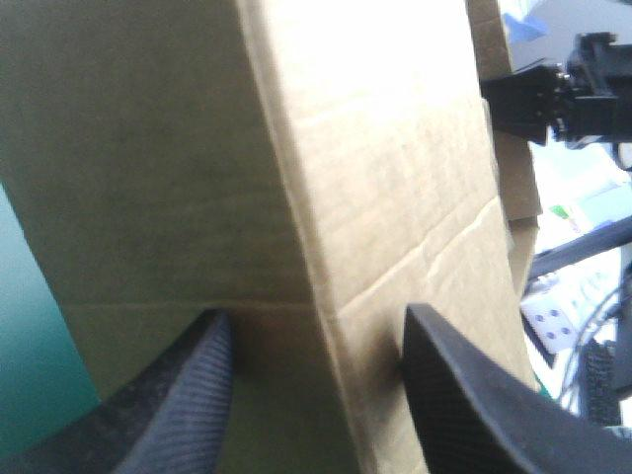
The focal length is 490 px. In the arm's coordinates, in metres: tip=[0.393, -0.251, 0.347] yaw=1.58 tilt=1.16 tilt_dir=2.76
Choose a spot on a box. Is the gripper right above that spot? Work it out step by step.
Box: pixel (275, 162)
Spot straight below the gripper: (318, 340)
Error right in the picture ≈ -0.035 m
Error up in the picture ≈ 0.018 m
Picture right, in the arm's axes = (cos(yaw), sin(yaw)) = (cos(1.58), sin(1.58)) = (-0.009, 1.000)
Picture up, in the arm's axes = (-sin(yaw), cos(yaw)) = (-1.000, -0.009)
Move = error right × picture right + error up × picture up = -0.035 × (-0.009, 1.000) + 0.018 × (-1.000, -0.009) = (-0.018, -0.035) m
Goal = tip + move = (0.393, -0.251) + (-0.018, -0.035) = (0.375, -0.286) m
Distance to move = √((-0.018)² + (-0.035)²) = 0.039 m
Lined up (within 0.02 m)? 0.039 ≥ 0.02, so no
